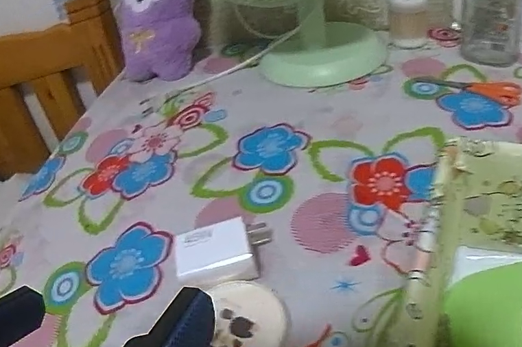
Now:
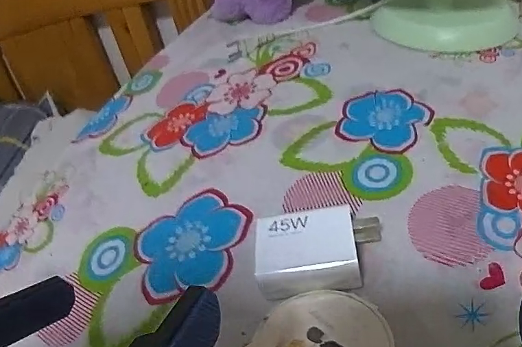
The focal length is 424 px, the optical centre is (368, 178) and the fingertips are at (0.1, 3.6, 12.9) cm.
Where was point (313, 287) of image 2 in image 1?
[221, 280]
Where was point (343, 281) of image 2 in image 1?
[244, 273]
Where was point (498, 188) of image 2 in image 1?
[362, 189]
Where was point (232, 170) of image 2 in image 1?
[154, 205]
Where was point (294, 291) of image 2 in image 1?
[208, 285]
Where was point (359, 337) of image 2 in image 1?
[259, 310]
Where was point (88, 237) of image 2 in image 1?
[45, 274]
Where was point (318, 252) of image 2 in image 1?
[221, 253]
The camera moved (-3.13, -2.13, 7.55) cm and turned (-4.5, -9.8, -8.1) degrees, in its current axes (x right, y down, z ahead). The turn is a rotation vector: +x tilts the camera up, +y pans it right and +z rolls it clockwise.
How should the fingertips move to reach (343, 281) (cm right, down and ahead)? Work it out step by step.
Match in image 1: (244, 273)
Lens distortion: small
Corrected for the turn = (244, 273) rotated by (4.5, 9.8, 8.1) degrees = (311, 223)
Disparity in y = 223 - 281 = -58 px
Pixels from centre = 223 - 178 = 45 px
Depth = (focal length * move down - pixels from centre * move ahead) / disparity = (424 * (-2.13) - 45 * 7.55) / (-58) = (-903.12 - 339.75) / (-58) = -1242.87 / (-58) = 21.4 cm
Right of the camera ≈ -1.3 cm
Down from the camera ≈ 5.4 cm
Offset = (right, down, depth) - fingertips = (-1.3, 5.4, 21.4) - (0.1, 3.6, 12.9) = (-1.4, 1.8, 8.5) cm
Between the fingers? no
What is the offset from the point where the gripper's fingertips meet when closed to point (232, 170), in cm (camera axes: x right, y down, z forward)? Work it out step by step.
Match in image 1: (154, 205)
Lens distortion: large, but it has little effect on this depth
Corrected for the turn = (154, 205) rotated by (4.5, 9.8, 8.1) degrees = (239, 148)
Disparity in y = 148 - 170 = -22 px
Pixels from centre = 148 - 178 = -30 px
Depth = (focal length * move down - pixels from centre * move ahead) / disparity = (424 * (-2.13) - (-30) * 7.55) / (-22) = (-903.12 - (-226.5)) / (-22) = -676.62 / (-22) = 30.8 cm
Right of the camera ≈ -10.2 cm
Down from the camera ≈ -0.6 cm
Offset = (right, down, depth) - fingertips = (-10.2, -0.6, 30.8) - (0.1, 3.6, 12.9) = (-10.3, -4.2, 17.9) cm
Between the fingers? no
